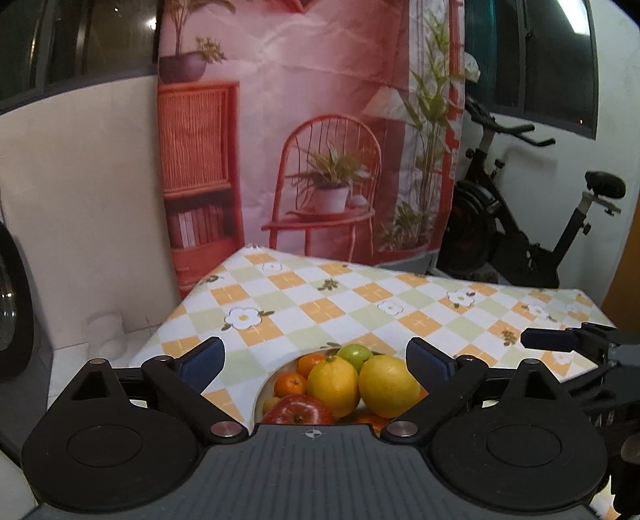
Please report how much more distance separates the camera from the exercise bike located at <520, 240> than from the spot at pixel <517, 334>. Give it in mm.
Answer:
632
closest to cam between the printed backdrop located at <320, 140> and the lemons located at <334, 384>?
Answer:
lemons
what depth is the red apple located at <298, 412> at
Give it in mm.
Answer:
232
